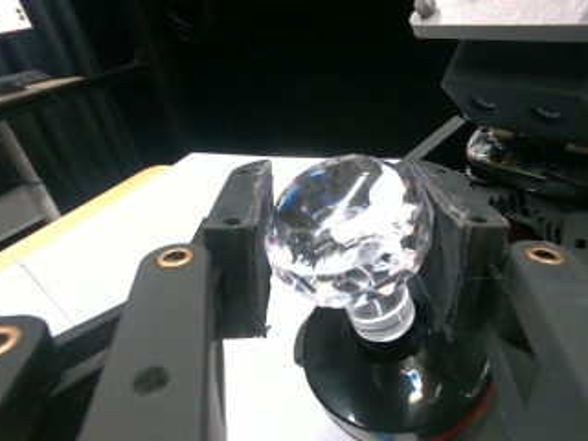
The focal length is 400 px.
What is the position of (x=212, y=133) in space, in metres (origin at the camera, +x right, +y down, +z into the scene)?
(-0.294, -0.316, 1.466)

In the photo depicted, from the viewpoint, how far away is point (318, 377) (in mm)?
103

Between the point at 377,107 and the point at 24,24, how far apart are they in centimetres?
130.2

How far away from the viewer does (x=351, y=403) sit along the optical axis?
0.315 feet

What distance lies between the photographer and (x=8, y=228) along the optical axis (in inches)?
62.94

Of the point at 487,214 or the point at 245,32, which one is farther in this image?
the point at 245,32

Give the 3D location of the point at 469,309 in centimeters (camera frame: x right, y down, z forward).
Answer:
(3.7, 1.9, 8.2)

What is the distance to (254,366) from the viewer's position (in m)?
0.250

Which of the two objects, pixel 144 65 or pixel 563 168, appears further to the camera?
pixel 144 65

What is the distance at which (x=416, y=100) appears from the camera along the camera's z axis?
97.7 centimetres

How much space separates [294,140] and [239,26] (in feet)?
1.244

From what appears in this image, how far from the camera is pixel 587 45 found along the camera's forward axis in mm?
91

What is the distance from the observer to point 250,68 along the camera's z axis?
4.134ft

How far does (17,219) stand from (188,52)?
0.947 metres

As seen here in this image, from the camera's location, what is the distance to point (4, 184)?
157.8 centimetres

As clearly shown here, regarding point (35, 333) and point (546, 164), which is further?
point (546, 164)

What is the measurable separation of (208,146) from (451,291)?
149.1 centimetres

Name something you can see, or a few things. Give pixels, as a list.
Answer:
- clear faceted crystal knob (346, 232)
